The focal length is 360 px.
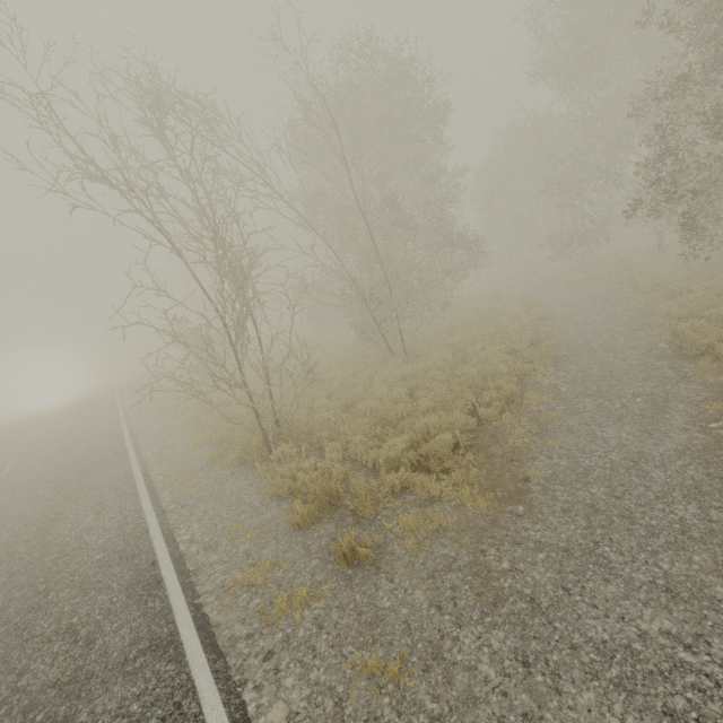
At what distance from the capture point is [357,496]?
19.3 ft

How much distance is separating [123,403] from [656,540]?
22613 millimetres

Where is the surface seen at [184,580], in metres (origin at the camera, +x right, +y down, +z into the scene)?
(-2.67, 3.31, 5.47)

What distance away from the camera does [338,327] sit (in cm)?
2528

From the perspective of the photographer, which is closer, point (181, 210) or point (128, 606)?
point (128, 606)

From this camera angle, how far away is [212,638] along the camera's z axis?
4.42 meters

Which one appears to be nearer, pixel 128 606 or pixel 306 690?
pixel 306 690

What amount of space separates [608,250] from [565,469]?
28.7 m

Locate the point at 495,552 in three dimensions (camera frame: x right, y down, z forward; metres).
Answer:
(1.74, 2.49, 4.70)

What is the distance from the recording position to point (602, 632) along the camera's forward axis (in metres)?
3.50

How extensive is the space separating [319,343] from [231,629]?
17473mm

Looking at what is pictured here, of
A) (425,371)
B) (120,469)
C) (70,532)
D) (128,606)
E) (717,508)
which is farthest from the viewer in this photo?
(425,371)

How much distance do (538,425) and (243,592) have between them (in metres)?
6.27

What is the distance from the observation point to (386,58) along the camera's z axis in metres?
16.3

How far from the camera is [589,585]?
4.01 meters

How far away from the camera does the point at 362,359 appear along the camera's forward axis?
1527 cm

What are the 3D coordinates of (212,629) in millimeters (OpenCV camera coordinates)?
(-1878, 3392, 4570)

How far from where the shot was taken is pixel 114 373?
114 ft

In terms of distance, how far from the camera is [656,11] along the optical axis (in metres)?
16.0

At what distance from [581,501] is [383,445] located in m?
3.59

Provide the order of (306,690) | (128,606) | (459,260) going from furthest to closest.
(459,260), (128,606), (306,690)

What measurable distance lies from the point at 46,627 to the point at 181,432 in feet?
25.8

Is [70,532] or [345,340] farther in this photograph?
[345,340]
